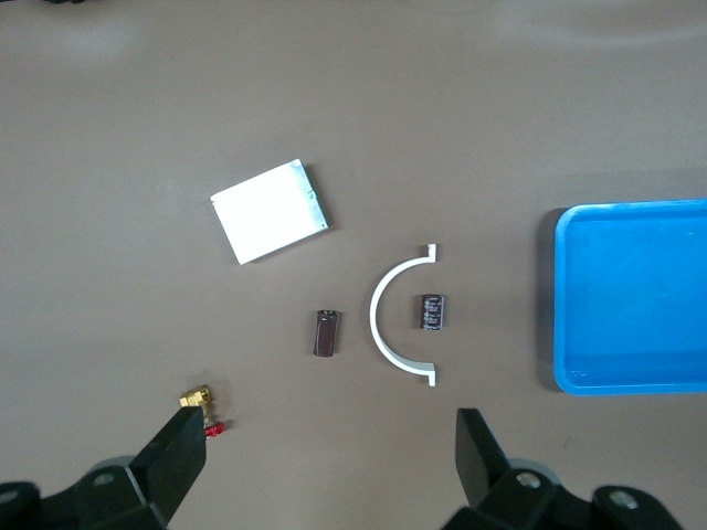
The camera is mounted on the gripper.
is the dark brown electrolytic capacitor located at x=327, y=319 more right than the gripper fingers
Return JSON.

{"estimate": false}

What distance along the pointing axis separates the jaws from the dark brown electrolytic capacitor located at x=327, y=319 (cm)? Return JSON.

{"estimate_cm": 43.2}

